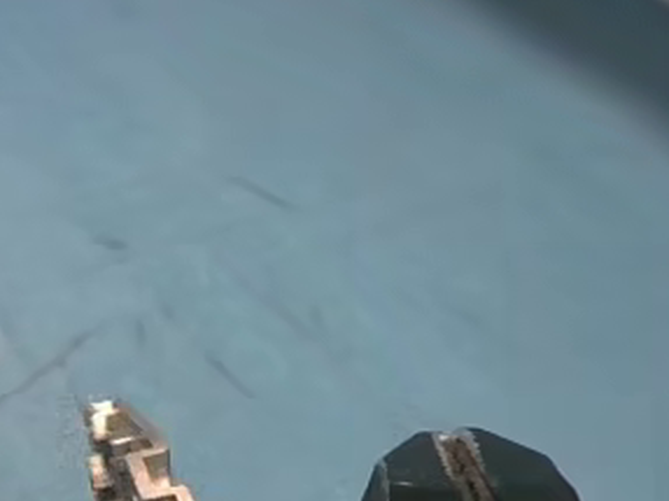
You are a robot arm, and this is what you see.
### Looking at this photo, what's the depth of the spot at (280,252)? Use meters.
around 0.372 meters

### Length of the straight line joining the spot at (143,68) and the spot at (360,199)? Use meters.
around 0.136 meters

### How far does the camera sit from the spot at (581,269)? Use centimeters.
around 40.2 centimeters

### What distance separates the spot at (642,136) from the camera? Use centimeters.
around 51.2 centimeters

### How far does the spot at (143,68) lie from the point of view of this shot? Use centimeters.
around 46.7 centimeters

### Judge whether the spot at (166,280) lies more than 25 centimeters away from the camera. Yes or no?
yes

